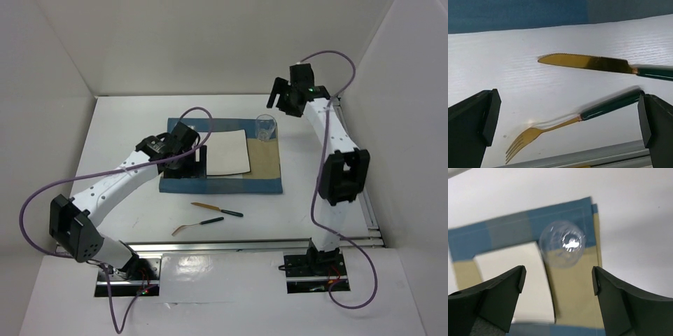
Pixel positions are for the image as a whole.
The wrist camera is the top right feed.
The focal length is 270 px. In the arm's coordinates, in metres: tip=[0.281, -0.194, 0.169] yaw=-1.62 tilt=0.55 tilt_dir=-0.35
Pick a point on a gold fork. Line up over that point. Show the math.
Gold fork: pixel (572, 122)
Going straight down, the gripper lands at: (547, 31)
Error right in the picture ≈ 0.026 m
Error up in the picture ≈ -0.115 m
Picture right, in the arm's axes = (cos(yaw), sin(yaw)) = (cos(-1.62), sin(-1.62)) = (-0.049, -0.999)
Picture up, in the arm's axes = (-sin(yaw), cos(yaw)) = (0.999, -0.049)
Move = error right * picture right + error up * picture up = 0.026 * (-0.049, -0.999) + (-0.115) * (0.999, -0.049) = (-0.116, -0.020) m
New position = tip + move = (0.281, -0.194) + (-0.116, -0.020) = (0.165, -0.214) m
Length of the move = sqrt((-0.116)^2 + (-0.020)^2) = 0.118 m
Lined up before the move (within 0.02 m)? 0.118 >= 0.02, so no
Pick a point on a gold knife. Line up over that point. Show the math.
Gold knife: pixel (616, 67)
Going straight down, the gripper lands at: (547, 31)
Error right in the picture ≈ 0.078 m
Error up in the picture ≈ -0.046 m
Picture right, in the arm's axes = (cos(yaw), sin(yaw)) = (cos(-1.62), sin(-1.62)) = (-0.049, -0.999)
Picture up, in the arm's axes = (-sin(yaw), cos(yaw)) = (0.999, -0.049)
Move = error right * picture right + error up * picture up = 0.078 * (-0.049, -0.999) + (-0.046) * (0.999, -0.049) = (-0.050, -0.076) m
New position = tip + move = (0.281, -0.194) + (-0.050, -0.076) = (0.231, -0.270) m
Length of the move = sqrt((-0.050)^2 + (-0.076)^2) = 0.091 m
Lined up before the move (within 0.02 m)? 0.091 >= 0.02, so no
